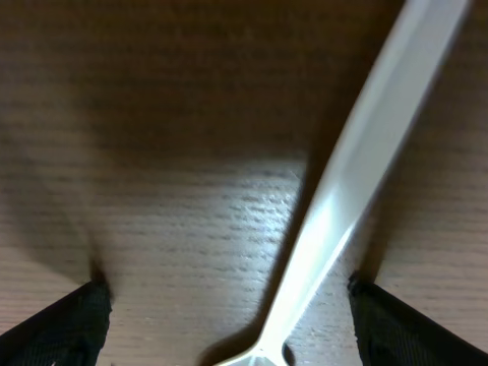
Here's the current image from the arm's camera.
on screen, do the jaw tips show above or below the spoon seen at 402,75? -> below
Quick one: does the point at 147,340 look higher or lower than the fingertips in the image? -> lower
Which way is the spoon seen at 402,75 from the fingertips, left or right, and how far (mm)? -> 33mm to the right
